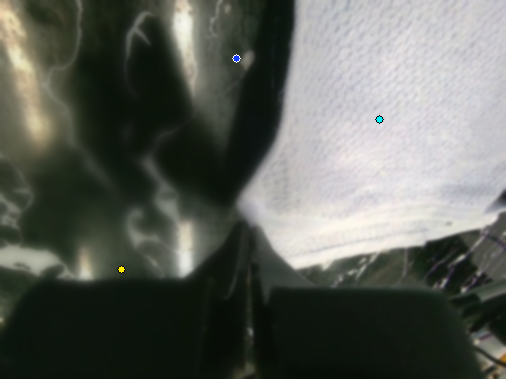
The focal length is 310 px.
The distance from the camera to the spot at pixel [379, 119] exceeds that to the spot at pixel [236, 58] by 3.1 centimeters.
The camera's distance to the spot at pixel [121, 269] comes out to 15.1 centimeters.
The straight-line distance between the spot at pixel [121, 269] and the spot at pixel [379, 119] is 14.4 centimeters.
